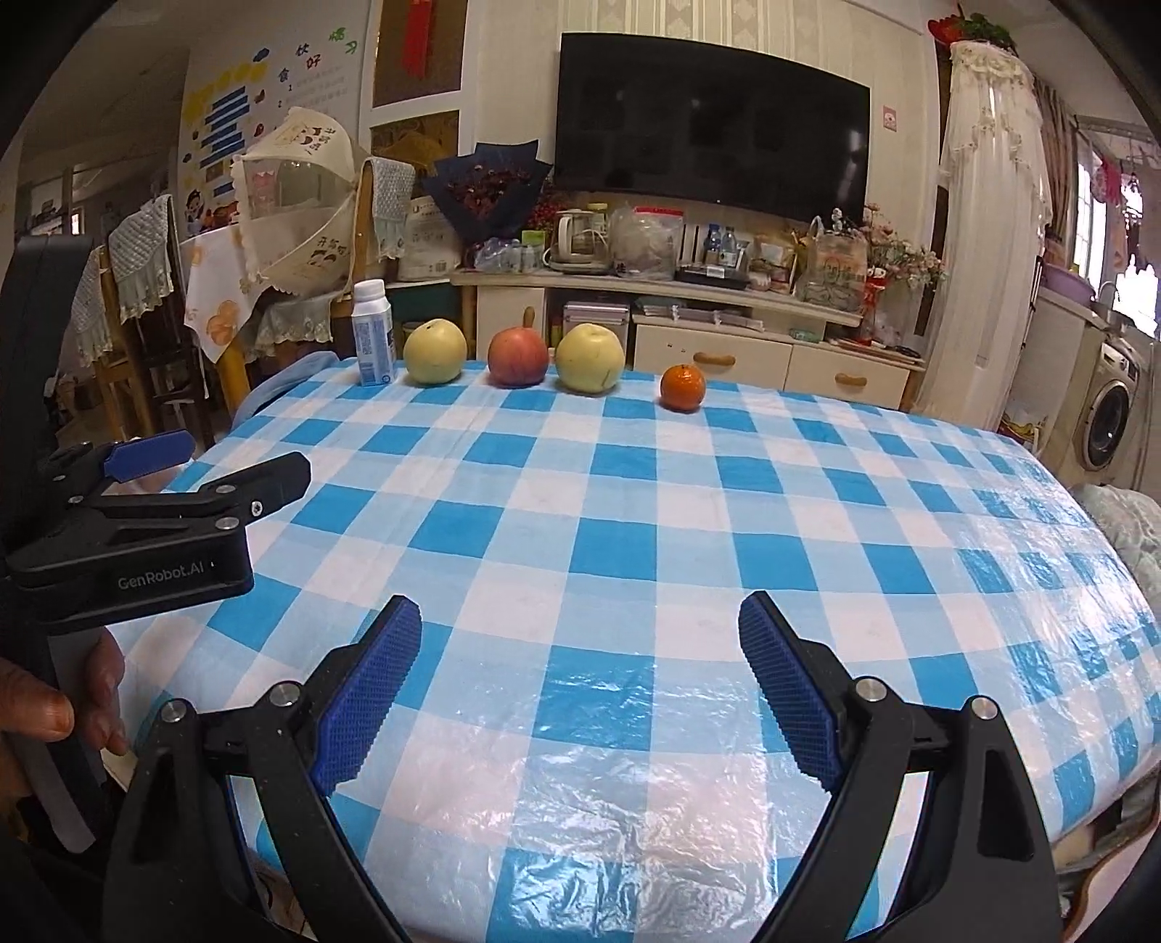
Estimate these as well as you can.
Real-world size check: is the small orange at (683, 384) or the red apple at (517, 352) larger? The red apple.
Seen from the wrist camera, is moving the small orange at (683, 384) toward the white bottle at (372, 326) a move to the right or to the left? Left.
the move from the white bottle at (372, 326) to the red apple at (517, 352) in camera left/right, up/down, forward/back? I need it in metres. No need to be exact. Right: 0.18 m / down: 0.04 m / forward: 0.01 m.
